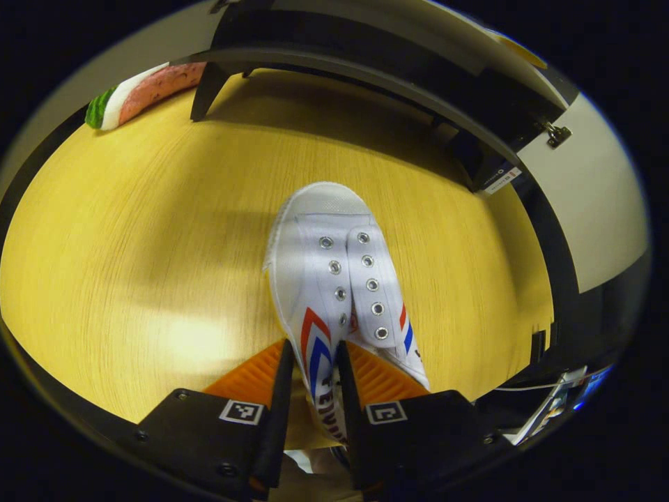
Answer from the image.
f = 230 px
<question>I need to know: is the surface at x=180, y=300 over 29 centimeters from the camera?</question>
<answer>No</answer>
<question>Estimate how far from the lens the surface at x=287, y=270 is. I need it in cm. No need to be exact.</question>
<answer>~13 centimeters</answer>
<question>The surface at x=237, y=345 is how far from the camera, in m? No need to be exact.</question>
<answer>~0.14 meters</answer>
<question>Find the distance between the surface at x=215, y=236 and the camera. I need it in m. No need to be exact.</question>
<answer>~0.16 meters</answer>
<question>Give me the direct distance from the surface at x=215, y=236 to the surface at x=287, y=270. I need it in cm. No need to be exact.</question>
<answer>~8 centimeters</answer>
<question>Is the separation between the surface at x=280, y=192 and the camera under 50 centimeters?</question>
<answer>Yes</answer>
